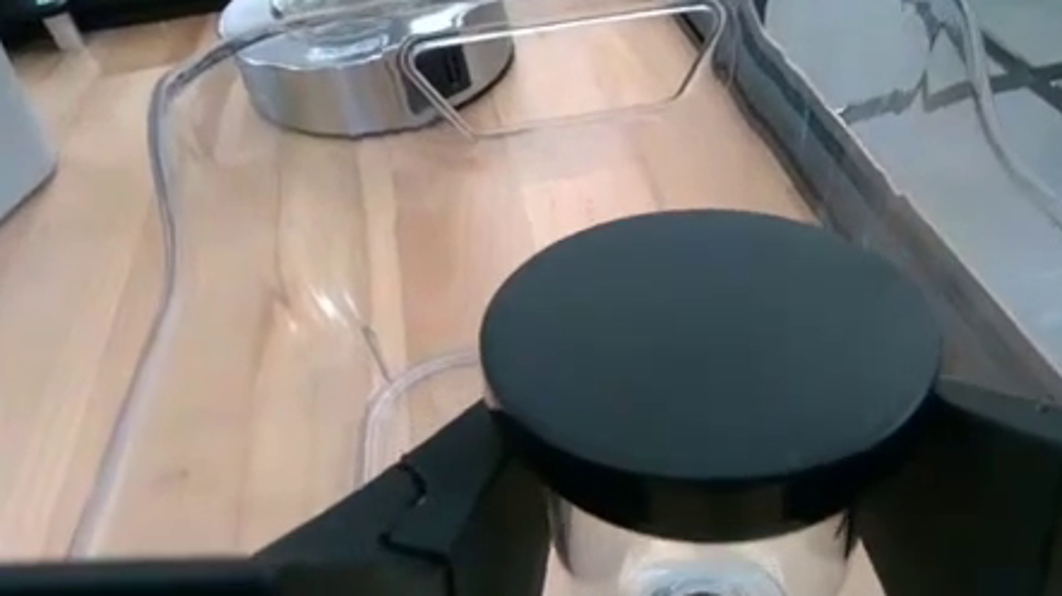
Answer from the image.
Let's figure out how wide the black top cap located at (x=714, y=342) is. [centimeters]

4.6 cm

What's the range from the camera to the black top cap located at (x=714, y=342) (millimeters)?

84 mm

